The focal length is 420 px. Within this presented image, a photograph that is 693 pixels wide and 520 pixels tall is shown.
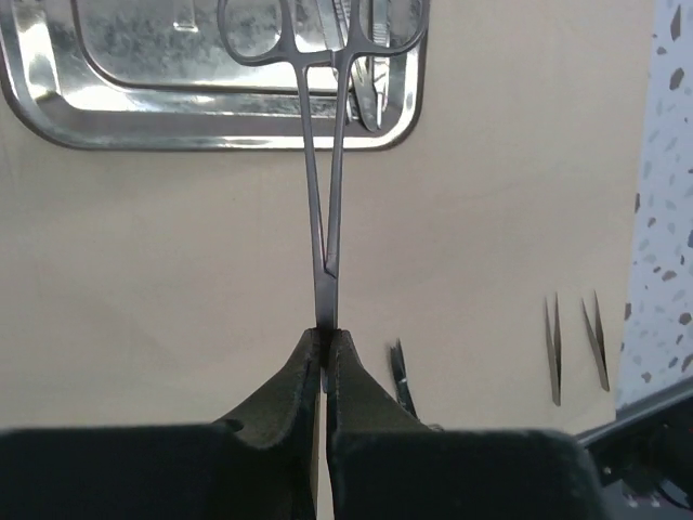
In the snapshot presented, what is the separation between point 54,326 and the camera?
0.270 m

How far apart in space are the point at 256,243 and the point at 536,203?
238mm

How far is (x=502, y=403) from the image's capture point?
0.424 metres

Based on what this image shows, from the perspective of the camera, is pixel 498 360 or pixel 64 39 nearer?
pixel 64 39

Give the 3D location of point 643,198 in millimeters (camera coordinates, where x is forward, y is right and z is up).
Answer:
(405, 281, 63)

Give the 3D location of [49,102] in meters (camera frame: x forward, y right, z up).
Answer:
(0.233, -0.170, 0.090)

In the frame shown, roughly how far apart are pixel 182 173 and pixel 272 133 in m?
0.063

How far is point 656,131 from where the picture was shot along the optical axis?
1.263 ft

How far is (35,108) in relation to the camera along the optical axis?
0.232 meters

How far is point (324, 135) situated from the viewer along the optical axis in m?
0.284

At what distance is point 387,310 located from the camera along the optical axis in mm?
345

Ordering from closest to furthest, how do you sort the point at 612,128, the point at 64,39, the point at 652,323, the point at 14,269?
1. the point at 64,39
2. the point at 14,269
3. the point at 612,128
4. the point at 652,323

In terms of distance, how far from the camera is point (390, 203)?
317 mm

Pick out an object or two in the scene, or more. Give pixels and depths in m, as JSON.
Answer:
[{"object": "tray", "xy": [65, 108], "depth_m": 0.236}]

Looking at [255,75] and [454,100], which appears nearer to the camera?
[255,75]

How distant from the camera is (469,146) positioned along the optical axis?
324 mm

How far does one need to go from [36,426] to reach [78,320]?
8.4 centimetres

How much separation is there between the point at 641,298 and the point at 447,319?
0.241m
